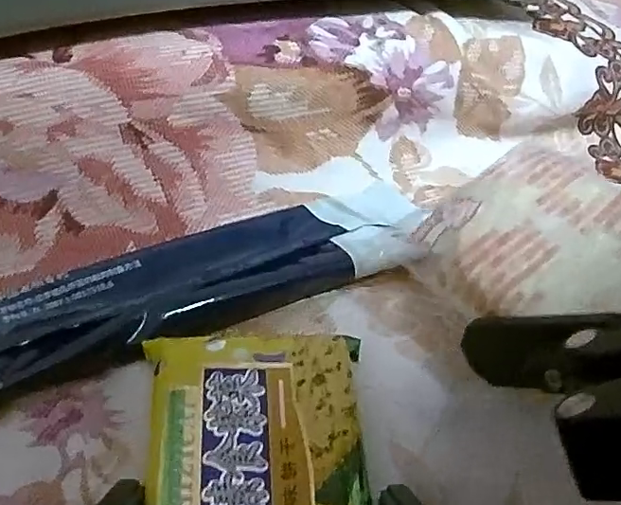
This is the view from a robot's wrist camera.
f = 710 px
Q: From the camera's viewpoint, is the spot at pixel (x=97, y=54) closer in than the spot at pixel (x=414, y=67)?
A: yes
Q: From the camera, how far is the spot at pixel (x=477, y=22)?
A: approx. 0.288 m
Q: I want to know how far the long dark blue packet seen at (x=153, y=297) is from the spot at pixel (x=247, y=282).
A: approx. 0.028 m
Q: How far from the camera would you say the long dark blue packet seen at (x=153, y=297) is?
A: approx. 0.199 m
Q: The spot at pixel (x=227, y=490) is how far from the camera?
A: approx. 0.139 m
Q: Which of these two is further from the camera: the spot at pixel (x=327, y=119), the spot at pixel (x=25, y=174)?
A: the spot at pixel (x=327, y=119)
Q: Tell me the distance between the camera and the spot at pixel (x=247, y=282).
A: approx. 0.207 m
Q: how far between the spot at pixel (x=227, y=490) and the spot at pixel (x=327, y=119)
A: approx. 0.154 m
